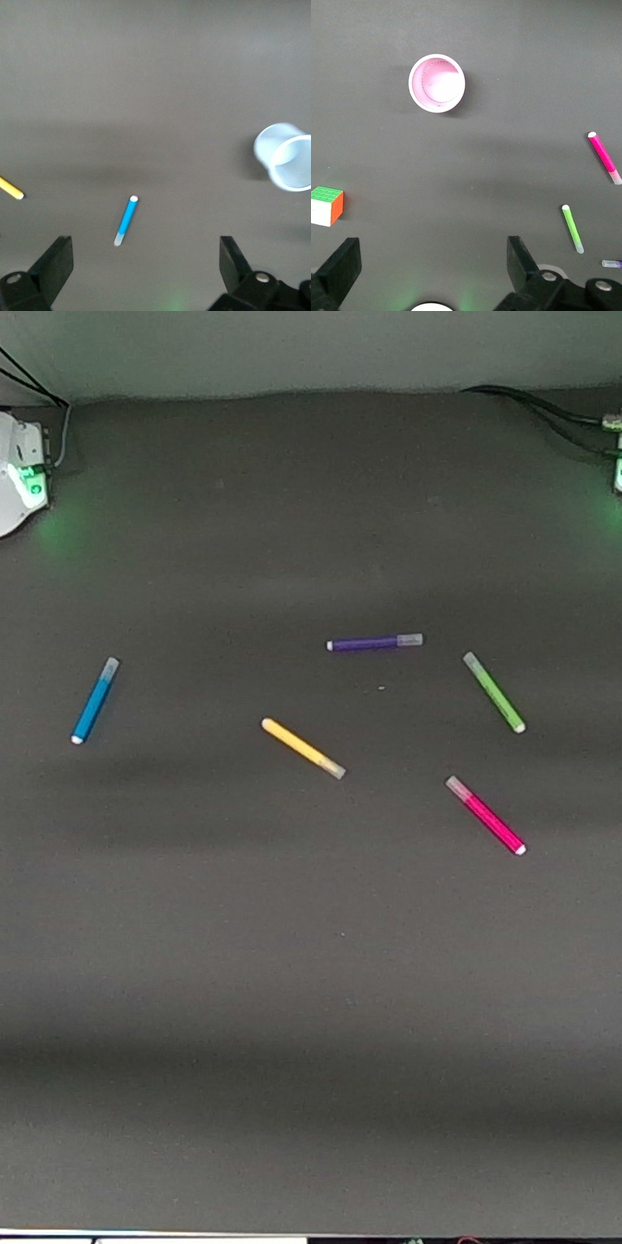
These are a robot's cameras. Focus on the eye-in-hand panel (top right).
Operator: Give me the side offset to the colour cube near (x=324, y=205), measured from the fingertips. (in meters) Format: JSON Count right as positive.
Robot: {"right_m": -0.256}
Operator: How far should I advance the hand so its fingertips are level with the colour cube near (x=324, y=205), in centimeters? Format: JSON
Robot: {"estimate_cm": 35.6}
